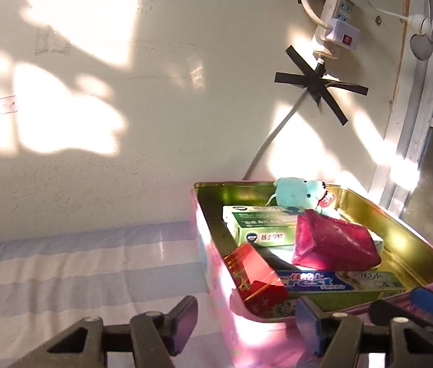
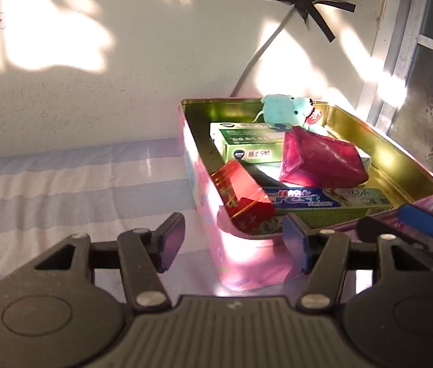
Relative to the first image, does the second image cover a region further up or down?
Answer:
Down.
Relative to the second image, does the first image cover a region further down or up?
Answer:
Up.
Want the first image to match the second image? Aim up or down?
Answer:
Down.
